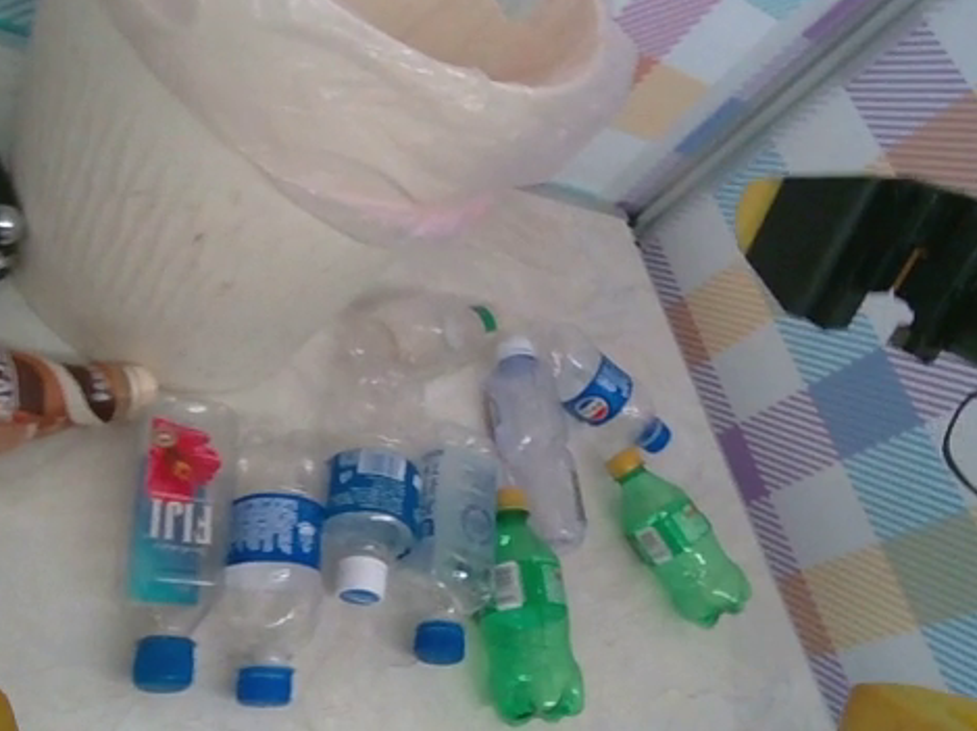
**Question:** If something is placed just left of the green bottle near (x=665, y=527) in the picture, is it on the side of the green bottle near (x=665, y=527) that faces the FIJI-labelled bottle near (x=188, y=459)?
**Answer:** yes

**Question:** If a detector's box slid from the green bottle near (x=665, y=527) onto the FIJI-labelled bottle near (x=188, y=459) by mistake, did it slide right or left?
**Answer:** left

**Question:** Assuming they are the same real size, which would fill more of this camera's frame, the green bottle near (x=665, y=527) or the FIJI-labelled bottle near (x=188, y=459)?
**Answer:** the FIJI-labelled bottle

